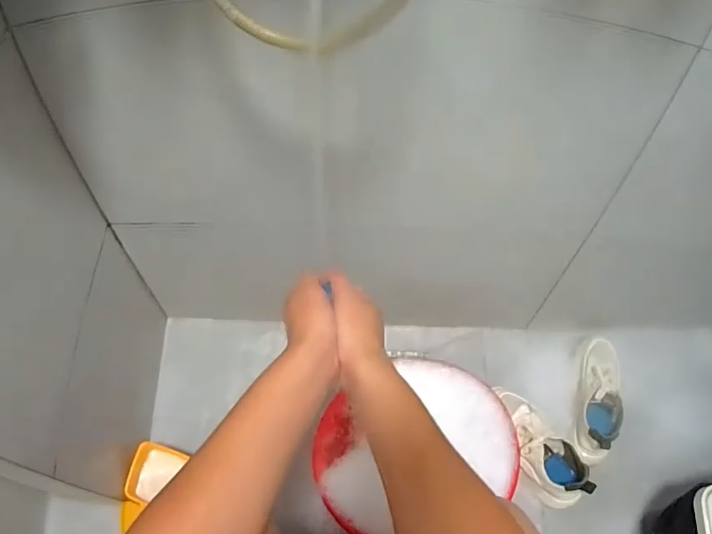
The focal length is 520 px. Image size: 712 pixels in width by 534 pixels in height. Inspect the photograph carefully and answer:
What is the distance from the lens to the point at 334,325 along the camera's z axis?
496mm

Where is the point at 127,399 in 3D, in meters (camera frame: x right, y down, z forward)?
(-0.407, 0.229, 0.835)

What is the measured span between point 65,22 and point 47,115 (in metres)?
0.152

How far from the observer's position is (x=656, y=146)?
60.6cm

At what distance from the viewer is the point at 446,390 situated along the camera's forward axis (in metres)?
0.896

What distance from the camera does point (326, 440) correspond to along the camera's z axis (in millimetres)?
850

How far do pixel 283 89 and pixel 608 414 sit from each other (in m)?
0.902

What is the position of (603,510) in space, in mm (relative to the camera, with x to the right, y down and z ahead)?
(486, 477, 857)

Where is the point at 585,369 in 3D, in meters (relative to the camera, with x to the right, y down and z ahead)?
(0.468, 0.206, 0.972)

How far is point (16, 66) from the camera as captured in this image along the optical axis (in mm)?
491

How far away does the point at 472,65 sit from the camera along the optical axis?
1.773 ft

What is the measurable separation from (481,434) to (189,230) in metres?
0.604

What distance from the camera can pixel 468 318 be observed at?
104.2 centimetres

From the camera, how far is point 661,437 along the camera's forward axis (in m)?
0.924

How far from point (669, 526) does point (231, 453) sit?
80.1cm

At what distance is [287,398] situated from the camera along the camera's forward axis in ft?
1.429
